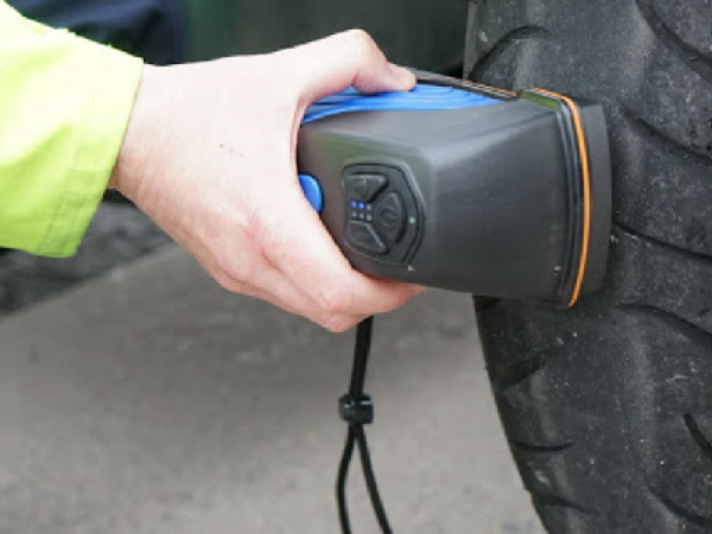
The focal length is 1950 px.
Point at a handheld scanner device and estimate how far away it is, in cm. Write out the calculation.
Pixel: (464, 188)
Edge pixels: (297, 152), (609, 216)
Size in pixels = √((609 - 297)² + (216 - 152)²) = 318 px
Actual size ≈ 13.5 cm
Distance from the camera = focal length × actual size / size in pixels = 1950 × 13.5 / 318 = 82.8 cm
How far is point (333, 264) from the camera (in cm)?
84.8
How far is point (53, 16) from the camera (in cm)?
97.4
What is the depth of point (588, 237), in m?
0.837
